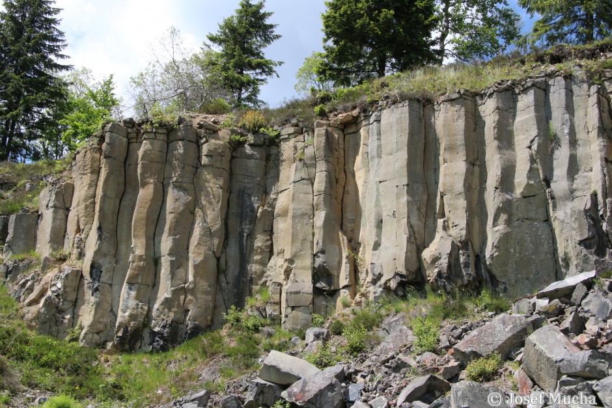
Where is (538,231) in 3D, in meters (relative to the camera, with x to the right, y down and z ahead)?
(5.79, 0.68, 15.76)

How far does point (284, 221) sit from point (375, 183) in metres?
3.03

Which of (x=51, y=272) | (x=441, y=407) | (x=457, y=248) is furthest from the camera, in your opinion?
(x=51, y=272)

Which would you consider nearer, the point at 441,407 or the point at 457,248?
the point at 441,407

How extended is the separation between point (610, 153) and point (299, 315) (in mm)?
9000

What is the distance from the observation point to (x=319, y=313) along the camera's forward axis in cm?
1742

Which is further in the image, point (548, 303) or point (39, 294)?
point (39, 294)

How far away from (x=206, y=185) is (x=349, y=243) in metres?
4.88

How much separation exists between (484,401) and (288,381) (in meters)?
4.48

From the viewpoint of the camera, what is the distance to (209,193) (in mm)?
19578

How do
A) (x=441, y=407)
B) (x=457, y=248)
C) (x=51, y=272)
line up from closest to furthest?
(x=441, y=407)
(x=457, y=248)
(x=51, y=272)

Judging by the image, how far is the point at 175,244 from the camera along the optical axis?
18.8 metres

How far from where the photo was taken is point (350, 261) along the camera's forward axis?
17.8 metres

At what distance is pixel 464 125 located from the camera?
57.3ft

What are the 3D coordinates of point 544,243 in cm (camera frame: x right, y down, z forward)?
(590, 98, 1562)

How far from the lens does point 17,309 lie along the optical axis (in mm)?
18656

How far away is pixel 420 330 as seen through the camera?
45.6 feet

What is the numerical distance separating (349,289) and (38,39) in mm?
21633

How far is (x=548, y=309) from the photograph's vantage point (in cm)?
1320

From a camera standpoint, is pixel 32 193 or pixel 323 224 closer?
pixel 323 224

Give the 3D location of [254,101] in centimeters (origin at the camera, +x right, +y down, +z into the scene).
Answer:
(-232, -464, 2864)

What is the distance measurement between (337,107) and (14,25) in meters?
18.9

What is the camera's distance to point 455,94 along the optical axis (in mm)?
17938
